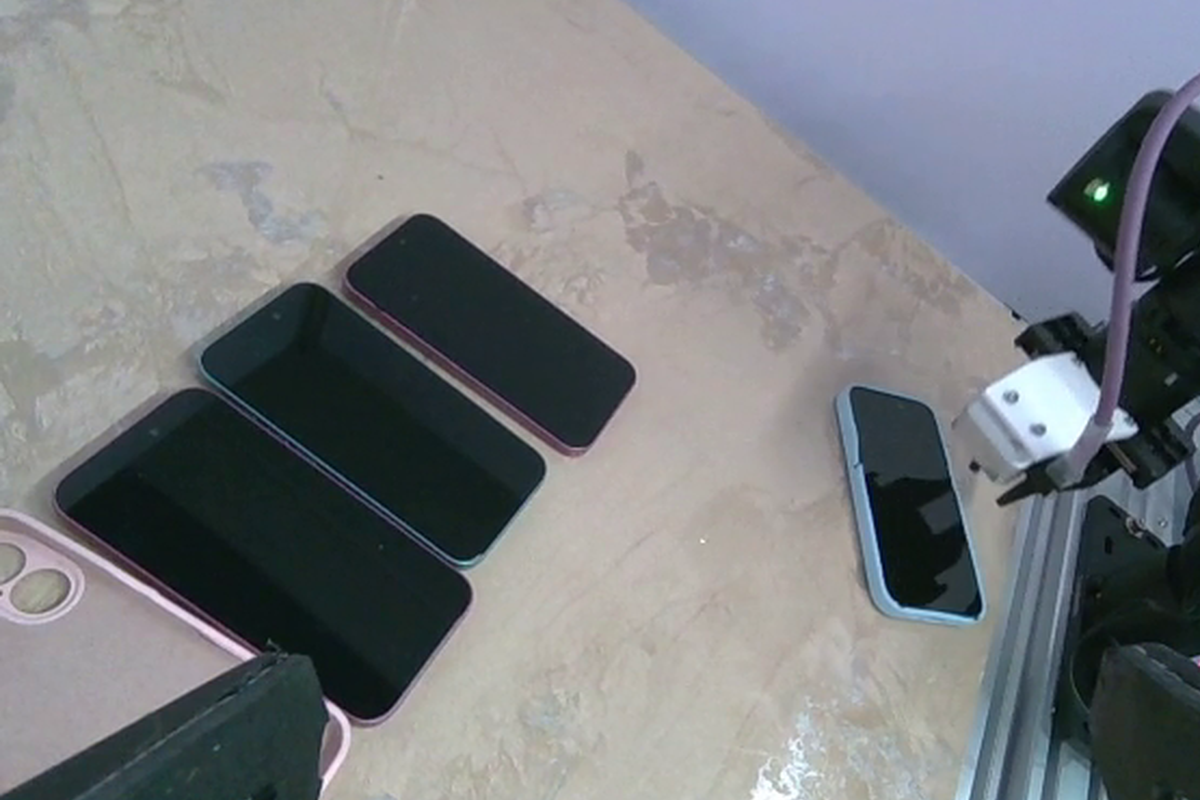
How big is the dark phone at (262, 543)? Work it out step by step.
Real span ≈ 14.6 cm
Edge pixels: (114, 439), (429, 660)
Apparent span = √((429 − 114)² + (660 − 439)²) = 385 px
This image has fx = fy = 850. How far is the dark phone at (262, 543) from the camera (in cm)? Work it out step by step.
Depth = focal length × real span ÷ apparent span = 850 × 14.6 ÷ 385 = 32.2 cm
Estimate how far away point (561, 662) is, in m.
0.361
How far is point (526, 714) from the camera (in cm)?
34.3
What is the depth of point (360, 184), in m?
0.451
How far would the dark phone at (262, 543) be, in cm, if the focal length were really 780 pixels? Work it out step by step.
Depth = focal length × real span ÷ apparent span = 780 × 14.6 ÷ 385 = 29.6 cm
